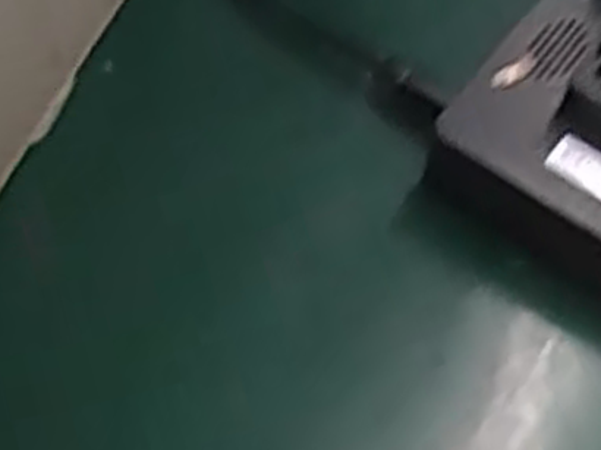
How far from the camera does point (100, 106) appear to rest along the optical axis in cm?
36.1

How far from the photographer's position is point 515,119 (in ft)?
1.060

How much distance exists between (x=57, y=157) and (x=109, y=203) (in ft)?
0.077

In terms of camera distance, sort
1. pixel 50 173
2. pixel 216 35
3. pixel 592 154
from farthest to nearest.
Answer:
pixel 216 35 > pixel 50 173 > pixel 592 154

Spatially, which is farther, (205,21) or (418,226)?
(205,21)

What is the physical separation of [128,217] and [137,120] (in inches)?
1.42

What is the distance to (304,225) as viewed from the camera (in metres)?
0.355

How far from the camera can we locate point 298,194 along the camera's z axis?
361 millimetres

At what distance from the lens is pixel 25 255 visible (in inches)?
13.20

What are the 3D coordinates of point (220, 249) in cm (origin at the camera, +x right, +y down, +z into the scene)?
(-2.4, 0.8, 34.9)

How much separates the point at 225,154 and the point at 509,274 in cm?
9.6

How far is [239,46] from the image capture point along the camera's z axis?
0.392 metres

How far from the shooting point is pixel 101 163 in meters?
0.350

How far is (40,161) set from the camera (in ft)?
1.150

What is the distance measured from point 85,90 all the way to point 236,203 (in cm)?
6.0

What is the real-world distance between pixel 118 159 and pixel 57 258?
1.45 inches

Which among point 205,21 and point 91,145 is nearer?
point 91,145

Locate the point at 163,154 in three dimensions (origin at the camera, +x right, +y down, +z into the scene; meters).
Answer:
(-0.043, -0.022, 0.356)

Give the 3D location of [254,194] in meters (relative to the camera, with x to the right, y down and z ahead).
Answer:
(-0.015, -0.010, 0.360)

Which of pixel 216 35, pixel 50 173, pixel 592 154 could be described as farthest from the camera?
pixel 216 35

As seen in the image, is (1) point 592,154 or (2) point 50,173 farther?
(2) point 50,173

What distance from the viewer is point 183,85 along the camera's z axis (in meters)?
0.375

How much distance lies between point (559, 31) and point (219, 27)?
0.118m
